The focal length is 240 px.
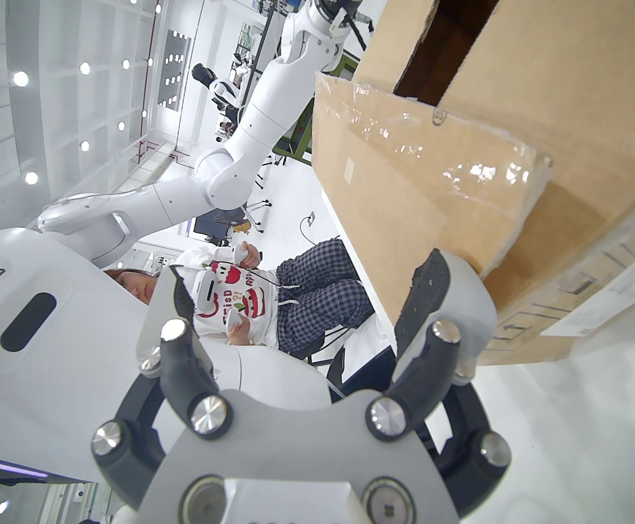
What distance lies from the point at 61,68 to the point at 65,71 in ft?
0.237

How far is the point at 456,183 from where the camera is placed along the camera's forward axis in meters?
0.086

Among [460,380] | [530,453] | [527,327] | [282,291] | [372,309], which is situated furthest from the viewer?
[282,291]

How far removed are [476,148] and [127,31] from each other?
7075 mm

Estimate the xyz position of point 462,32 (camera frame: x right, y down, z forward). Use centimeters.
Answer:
(18.5, -26.3, 25.3)

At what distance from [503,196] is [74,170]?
20.043 ft

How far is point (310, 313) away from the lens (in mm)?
875

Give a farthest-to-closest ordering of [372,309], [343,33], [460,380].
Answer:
[372,309] > [343,33] > [460,380]

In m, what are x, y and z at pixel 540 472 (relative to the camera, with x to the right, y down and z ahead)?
(0.198, 0.183, 0.169)

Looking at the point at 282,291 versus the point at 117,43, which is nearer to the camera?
the point at 282,291

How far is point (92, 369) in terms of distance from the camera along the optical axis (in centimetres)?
25.1

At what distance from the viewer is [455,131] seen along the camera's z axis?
0.083m

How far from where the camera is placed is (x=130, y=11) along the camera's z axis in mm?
4143

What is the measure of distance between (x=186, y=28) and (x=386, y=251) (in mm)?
7382

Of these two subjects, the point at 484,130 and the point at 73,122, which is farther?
the point at 73,122

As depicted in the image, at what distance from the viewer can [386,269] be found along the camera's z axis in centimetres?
15.1

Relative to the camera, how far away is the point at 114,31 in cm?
398.6

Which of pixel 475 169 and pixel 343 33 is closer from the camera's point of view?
pixel 475 169

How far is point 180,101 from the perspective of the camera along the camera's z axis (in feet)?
17.966

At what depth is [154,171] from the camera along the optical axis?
5.444 m

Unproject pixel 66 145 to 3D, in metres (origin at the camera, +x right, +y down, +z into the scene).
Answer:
(-4.133, -1.879, 3.820)

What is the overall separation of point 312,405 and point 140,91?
7.405 meters

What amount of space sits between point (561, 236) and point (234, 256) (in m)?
1.003
